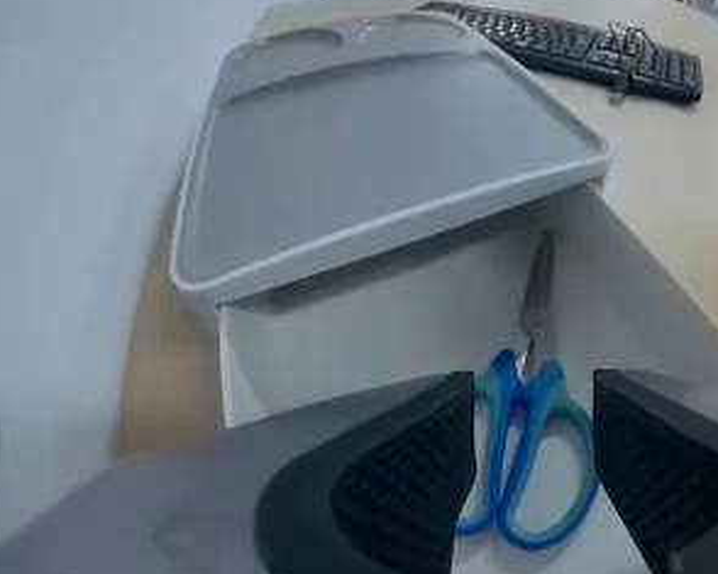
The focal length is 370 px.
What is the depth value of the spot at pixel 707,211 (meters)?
0.182 m.
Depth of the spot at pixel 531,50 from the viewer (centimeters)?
33.4 cm.
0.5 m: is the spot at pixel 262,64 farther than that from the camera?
No.
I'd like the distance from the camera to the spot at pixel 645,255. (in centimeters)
11.8 cm.
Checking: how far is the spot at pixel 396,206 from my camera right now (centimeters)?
13.6 cm.
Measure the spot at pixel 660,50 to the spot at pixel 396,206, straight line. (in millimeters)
465 mm.
